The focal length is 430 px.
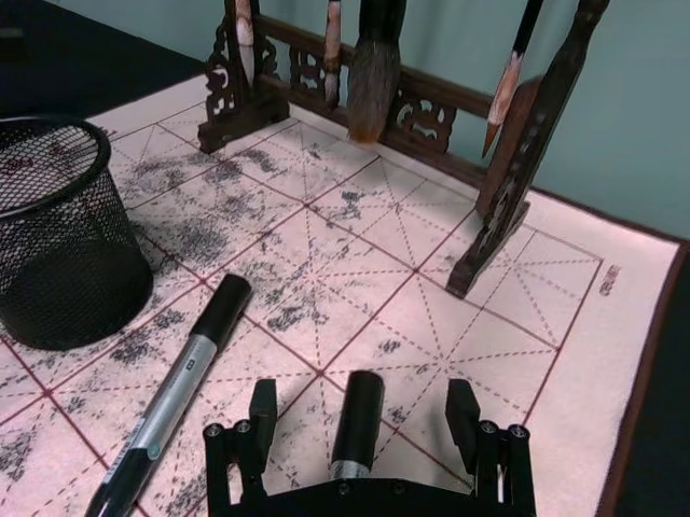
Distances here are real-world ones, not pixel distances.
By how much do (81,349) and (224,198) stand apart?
14.9 cm

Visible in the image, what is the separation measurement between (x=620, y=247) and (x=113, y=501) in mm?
351

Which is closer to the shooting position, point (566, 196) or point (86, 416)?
point (86, 416)

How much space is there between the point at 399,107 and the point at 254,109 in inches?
6.38

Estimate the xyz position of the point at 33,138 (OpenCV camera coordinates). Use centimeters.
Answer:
(-16.3, -6.4, 22.2)

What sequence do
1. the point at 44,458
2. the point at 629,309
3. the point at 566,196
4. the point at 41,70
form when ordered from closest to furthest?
the point at 44,458, the point at 629,309, the point at 566,196, the point at 41,70

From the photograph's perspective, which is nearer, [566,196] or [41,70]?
[566,196]

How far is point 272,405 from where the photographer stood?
14.7cm

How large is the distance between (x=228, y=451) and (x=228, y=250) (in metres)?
0.176

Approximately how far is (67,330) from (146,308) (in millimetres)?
42

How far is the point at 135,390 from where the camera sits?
218 millimetres

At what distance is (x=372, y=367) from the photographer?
0.235m

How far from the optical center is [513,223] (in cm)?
29.4

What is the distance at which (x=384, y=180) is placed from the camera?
0.360 m

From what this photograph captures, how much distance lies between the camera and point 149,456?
186 millimetres

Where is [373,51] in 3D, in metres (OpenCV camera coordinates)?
(0.018, -0.119, 0.243)

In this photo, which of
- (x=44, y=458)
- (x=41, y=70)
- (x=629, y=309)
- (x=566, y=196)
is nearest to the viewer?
(x=44, y=458)

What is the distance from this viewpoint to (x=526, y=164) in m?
0.238

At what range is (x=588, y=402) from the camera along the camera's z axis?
0.740 feet

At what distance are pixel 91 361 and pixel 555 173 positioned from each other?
1.190ft

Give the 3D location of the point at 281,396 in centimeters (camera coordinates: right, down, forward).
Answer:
(-3.1, 7.2, 22.1)

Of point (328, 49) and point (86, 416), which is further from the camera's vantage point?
point (328, 49)

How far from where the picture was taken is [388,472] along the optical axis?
198mm
